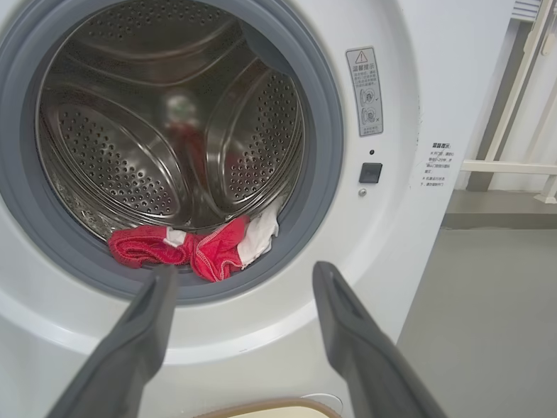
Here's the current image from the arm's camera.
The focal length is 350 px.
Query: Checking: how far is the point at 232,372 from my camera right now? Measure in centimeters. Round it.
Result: 42 centimeters.
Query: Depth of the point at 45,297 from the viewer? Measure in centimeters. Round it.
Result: 33 centimeters.
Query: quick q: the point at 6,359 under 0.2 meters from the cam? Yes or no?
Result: No.
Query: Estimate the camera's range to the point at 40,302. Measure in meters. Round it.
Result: 0.34 meters.
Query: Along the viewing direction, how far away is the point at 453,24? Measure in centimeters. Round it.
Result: 31 centimeters.
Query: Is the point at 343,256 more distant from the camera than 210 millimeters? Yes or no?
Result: Yes.
